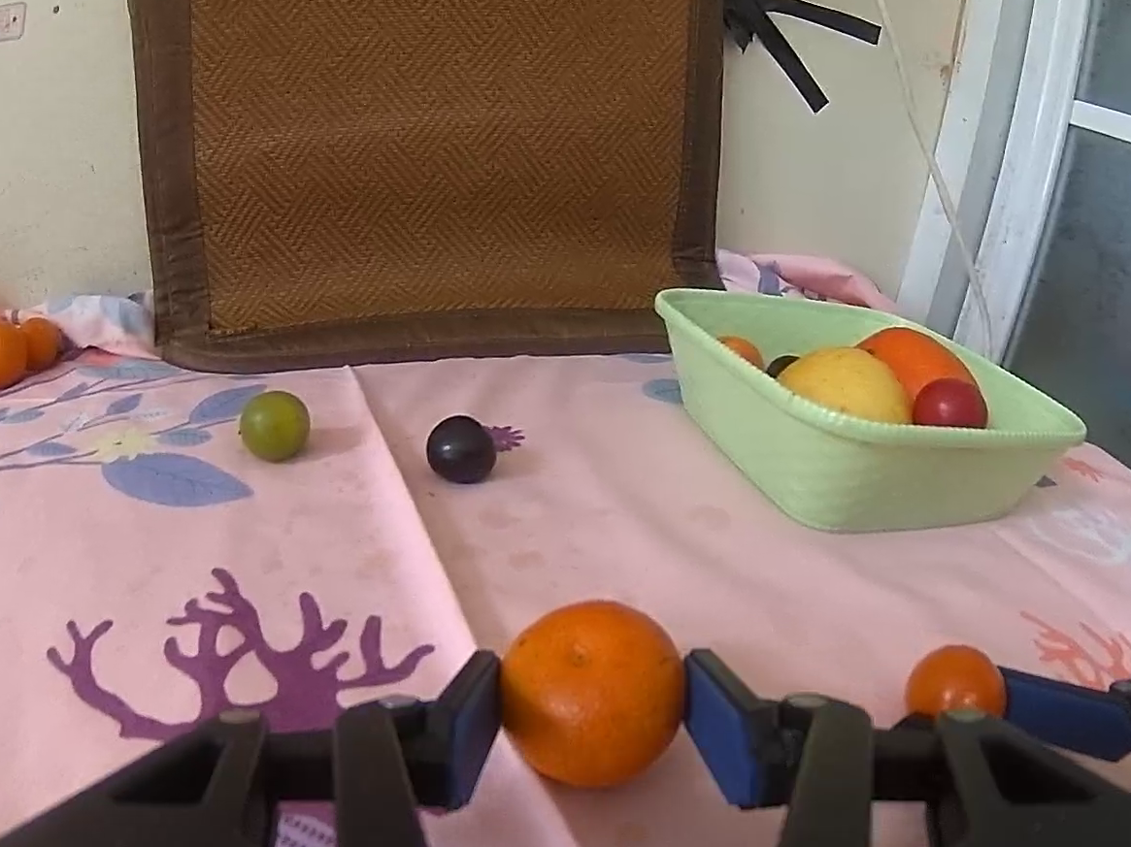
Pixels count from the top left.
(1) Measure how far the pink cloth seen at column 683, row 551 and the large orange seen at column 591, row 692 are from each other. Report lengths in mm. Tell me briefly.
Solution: Around 113 mm, point to point.
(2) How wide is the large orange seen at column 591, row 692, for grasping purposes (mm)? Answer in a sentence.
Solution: I'd say 35 mm.
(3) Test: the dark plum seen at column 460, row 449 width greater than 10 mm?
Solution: Yes
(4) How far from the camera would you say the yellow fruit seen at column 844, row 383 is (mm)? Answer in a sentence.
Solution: I'd say 247 mm.
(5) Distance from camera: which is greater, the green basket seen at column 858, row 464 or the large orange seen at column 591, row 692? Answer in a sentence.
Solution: That would be the green basket.
